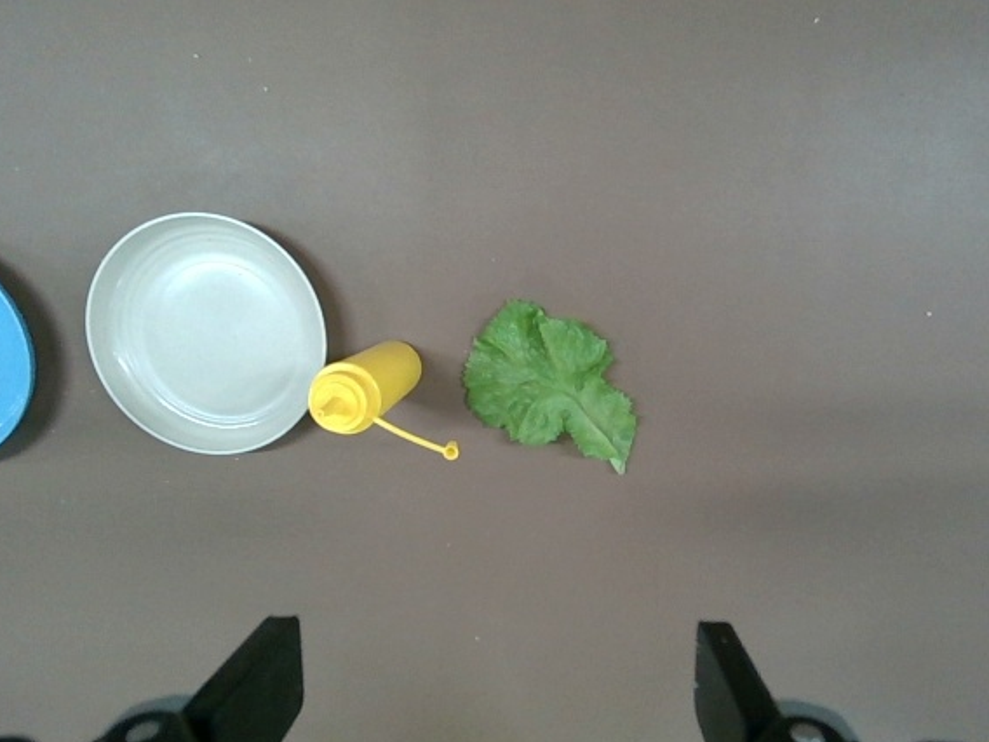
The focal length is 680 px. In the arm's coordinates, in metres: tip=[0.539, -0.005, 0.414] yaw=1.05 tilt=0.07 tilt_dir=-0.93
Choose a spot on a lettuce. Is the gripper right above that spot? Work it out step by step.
Lettuce: at (549, 380)
Where the gripper would land: (544, 378)
Error right in the picture ≈ 0.004 m
Error up in the picture ≈ -0.002 m
Picture right, in the arm's axes = (cos(yaw), sin(yaw)) = (cos(1.05), sin(1.05)) = (0.498, 0.867)
Picture up, in the arm's axes = (-sin(yaw), cos(yaw)) = (-0.867, 0.498)
Move = error right * picture right + error up * picture up = 0.004 * (0.498, 0.867) + (-0.002) * (-0.867, 0.498) = (0.004, 0.002) m
Target = tip + move = (0.539, -0.005) + (0.004, 0.002) = (0.543, -0.003) m
Distance to move = sqrt(0.004^2 + 0.002^2) = 0.004 m
Lined up (within 0.02 m)? 0.004 < 0.02, so yes
